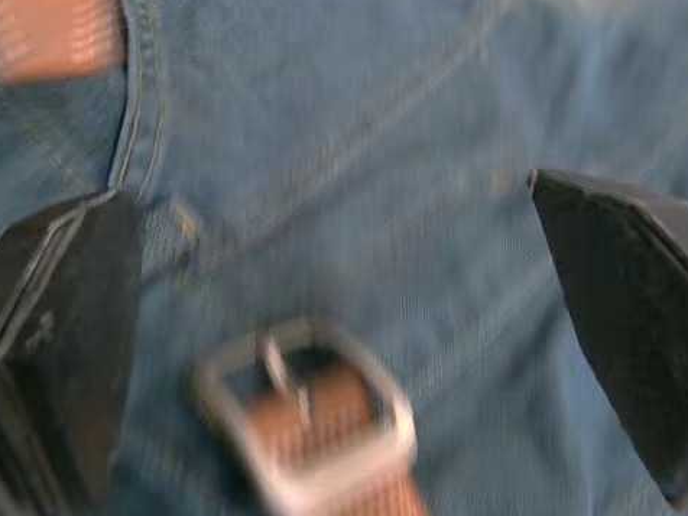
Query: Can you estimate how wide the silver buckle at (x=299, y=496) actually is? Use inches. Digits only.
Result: 1.7
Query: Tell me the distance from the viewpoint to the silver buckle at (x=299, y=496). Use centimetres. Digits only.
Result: 12.5
